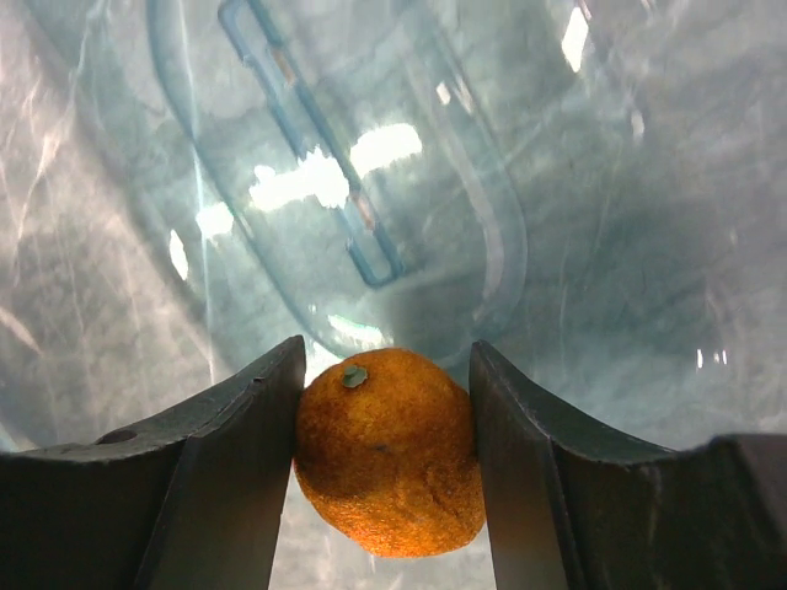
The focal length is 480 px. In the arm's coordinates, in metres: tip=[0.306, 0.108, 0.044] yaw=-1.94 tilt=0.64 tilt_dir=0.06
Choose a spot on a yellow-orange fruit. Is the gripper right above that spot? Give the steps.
Yellow-orange fruit: pixel (386, 460)
Going straight down, the gripper lands at: (386, 352)
Gap right in the image ≈ 0.011 m
Gap up in the image ≈ -0.015 m
Image right, in the arm's axes = (cos(yaw), sin(yaw)) = (cos(-1.94), sin(-1.94)) = (-0.361, -0.933)
Image up, in the arm's axes = (-sin(yaw), cos(yaw)) = (0.933, -0.361)
Move = gap right × image right + gap up × image up = 0.011 × (-0.361, -0.933) + (-0.015) × (0.933, -0.361) = (-0.018, -0.005) m
New position = tip + move = (0.306, 0.108) + (-0.018, -0.005) = (0.288, 0.103) m
Distance to move = √((-0.018)² + (-0.005)²) = 0.019 m
Lined up (within 0.02 m)? 0.019 < 0.02, so yes
